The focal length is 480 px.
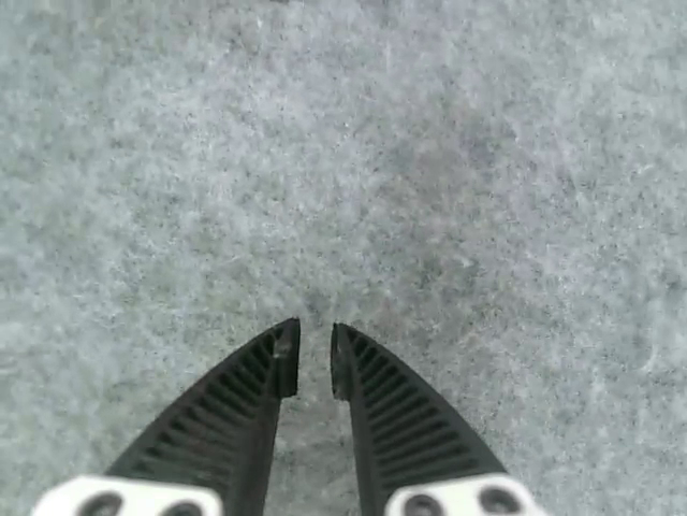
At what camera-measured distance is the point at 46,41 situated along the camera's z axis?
0.478 ft

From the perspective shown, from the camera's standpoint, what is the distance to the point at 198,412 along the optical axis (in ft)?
0.30

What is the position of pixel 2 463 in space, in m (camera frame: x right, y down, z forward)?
(-0.092, 0.054, 0.125)

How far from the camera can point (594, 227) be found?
0.586 feet

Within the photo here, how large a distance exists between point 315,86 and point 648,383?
15.7 cm

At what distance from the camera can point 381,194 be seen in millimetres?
161

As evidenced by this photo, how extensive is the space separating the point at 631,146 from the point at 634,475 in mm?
120

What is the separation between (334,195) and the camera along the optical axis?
0.517ft

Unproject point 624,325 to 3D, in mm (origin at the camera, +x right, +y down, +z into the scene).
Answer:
(97, 24, 175)

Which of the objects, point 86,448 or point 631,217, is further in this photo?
point 631,217

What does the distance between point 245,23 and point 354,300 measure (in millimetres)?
98

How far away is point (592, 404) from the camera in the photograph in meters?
0.17

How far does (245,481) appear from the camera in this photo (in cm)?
7.9

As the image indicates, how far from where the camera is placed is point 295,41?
0.537 feet

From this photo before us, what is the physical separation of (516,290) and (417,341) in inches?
1.60

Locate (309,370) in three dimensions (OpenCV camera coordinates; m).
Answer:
(-0.013, 0.034, 0.146)

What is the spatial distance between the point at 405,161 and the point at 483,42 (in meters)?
0.06

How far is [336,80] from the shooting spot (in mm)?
164

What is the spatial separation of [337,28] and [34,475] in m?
0.16
